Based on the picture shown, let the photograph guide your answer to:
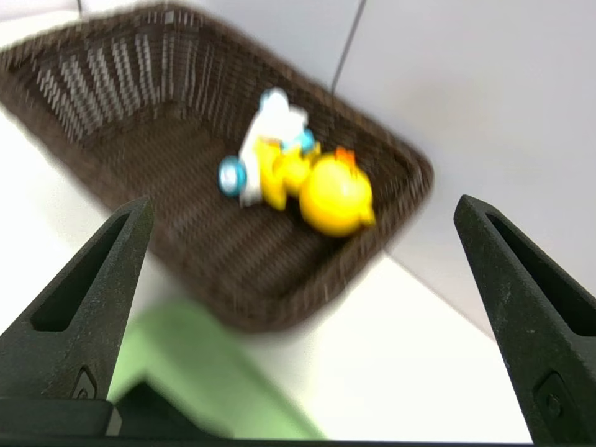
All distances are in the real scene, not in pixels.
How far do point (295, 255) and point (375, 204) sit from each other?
0.08 meters

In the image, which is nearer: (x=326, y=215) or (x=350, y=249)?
(x=350, y=249)

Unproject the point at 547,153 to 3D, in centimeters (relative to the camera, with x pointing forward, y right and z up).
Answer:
(26.0, 15.3, 4.3)

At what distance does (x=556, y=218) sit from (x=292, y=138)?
7.38 inches

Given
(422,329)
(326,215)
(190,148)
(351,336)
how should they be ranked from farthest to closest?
(190,148) > (422,329) > (351,336) > (326,215)

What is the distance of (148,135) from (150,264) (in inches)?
5.58

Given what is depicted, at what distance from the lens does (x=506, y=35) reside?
244mm

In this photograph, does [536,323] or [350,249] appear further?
[350,249]

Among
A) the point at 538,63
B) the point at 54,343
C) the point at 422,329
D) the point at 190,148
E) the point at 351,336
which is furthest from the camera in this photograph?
the point at 190,148

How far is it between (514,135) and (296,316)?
184 millimetres

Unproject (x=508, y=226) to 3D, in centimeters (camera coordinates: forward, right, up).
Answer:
(10.6, 5.3, -0.1)

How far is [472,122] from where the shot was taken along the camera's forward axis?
0.28 metres

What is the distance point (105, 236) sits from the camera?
0.10 meters

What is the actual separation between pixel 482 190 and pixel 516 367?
230 millimetres

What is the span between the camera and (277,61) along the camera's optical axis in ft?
1.11

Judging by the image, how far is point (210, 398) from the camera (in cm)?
25.7

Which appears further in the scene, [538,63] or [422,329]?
[422,329]

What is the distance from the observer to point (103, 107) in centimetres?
35.2

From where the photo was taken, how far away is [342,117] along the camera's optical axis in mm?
320

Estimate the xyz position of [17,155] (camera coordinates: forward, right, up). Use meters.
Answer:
(0.343, -0.253, 0.061)

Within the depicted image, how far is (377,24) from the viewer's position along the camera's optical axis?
0.29 meters

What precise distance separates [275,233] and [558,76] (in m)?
0.22

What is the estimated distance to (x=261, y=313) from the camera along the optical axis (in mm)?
201
